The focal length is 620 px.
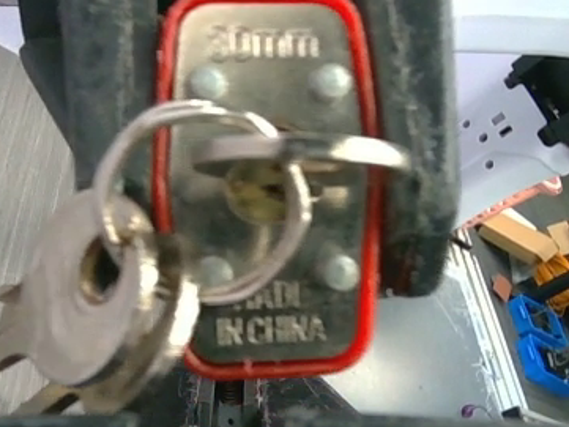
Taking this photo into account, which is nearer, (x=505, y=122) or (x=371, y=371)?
(x=505, y=122)

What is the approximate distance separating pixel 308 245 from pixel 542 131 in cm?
37.8

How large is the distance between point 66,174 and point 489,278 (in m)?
3.062

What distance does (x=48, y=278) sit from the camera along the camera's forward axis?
0.169 ft

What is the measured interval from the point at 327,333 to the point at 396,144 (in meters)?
0.017

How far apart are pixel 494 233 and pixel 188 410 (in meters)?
3.604

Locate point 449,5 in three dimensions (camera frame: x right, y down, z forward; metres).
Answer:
(0.015, -0.019, 0.059)

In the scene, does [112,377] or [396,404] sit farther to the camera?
[396,404]

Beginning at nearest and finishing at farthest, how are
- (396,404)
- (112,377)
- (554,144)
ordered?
(112,377) → (554,144) → (396,404)

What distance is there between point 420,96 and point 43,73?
7.1cm

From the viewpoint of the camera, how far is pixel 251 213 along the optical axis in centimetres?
5.1

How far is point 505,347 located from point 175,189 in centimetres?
103.1

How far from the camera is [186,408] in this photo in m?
0.080

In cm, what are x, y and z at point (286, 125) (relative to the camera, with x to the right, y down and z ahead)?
(0.0, -0.7, 5.3)

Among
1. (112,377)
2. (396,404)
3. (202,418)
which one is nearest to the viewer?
(112,377)

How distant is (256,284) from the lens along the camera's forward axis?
51mm

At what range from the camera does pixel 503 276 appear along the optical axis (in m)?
3.445

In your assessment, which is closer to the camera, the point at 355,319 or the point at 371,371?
the point at 355,319

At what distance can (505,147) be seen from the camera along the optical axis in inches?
16.26

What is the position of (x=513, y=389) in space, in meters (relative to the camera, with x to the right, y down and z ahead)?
(0.337, 0.262, 0.930)

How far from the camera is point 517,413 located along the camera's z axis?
85.6cm

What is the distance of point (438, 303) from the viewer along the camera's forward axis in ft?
3.044

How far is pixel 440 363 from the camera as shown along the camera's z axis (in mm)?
834
